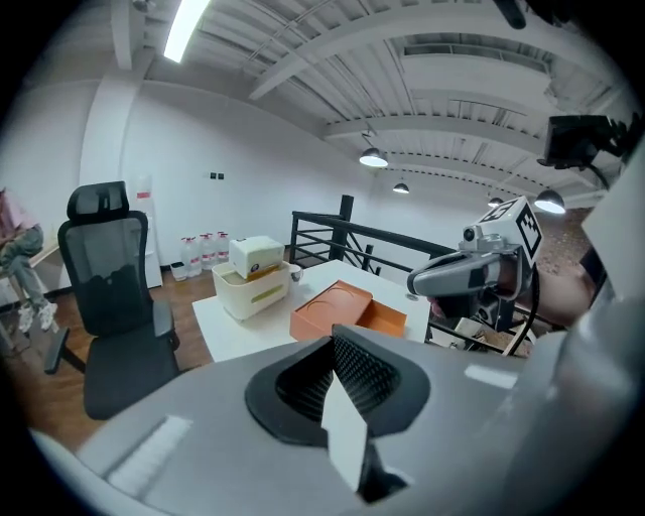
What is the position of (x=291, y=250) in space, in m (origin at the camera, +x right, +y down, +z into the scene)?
(-0.378, -0.067, 1.700)

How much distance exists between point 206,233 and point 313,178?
2315mm

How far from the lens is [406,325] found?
0.479 metres

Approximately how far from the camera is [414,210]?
12.344 feet

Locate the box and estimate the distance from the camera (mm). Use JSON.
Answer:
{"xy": [337, 306], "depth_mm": 421}

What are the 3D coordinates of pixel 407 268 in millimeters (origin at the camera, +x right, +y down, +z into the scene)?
(619, 92, 1057)

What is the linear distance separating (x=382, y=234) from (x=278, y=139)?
2.574m

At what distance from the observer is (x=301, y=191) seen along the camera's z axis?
9.595 ft

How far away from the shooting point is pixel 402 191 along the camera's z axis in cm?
361.5

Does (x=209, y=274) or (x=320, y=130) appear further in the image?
(x=320, y=130)

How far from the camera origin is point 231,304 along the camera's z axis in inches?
14.06

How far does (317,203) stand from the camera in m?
3.295

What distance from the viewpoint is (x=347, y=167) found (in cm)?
370.9

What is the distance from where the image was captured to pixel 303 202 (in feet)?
9.925

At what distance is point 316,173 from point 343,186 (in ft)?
3.139

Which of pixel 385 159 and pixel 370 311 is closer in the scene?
pixel 370 311

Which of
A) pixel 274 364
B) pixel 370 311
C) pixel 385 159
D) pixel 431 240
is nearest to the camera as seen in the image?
pixel 274 364

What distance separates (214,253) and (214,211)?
24.41 inches
